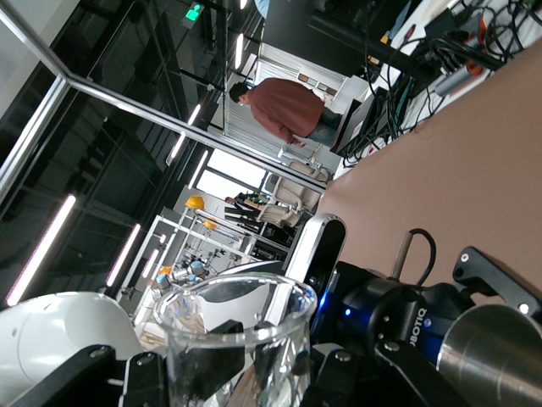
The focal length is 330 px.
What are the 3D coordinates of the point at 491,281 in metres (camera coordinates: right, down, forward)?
(0.114, 0.040, 0.170)

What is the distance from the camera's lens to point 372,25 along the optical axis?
32.40 inches

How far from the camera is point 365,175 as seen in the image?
937mm

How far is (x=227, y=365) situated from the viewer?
0.093 m

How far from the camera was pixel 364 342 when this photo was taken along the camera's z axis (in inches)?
8.33

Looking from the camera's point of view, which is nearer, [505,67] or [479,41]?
[505,67]

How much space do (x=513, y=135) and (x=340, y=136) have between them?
895mm

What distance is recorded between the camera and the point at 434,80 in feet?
2.531

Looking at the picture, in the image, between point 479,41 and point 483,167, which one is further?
point 479,41

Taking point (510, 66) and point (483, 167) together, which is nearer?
point (483, 167)

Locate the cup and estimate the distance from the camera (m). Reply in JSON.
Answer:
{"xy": [233, 339], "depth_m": 0.094}

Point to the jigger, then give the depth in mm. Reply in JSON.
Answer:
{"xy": [495, 356], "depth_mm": 130}

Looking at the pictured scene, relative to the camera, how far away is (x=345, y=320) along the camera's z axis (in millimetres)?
234

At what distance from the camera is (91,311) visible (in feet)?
1.268

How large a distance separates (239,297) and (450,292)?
0.136 metres

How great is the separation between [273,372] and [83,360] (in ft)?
0.180

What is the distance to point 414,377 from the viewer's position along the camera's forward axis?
0.286 ft

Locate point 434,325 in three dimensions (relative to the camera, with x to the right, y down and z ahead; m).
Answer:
(0.098, 0.073, 0.196)

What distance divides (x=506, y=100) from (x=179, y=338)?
54.8 cm
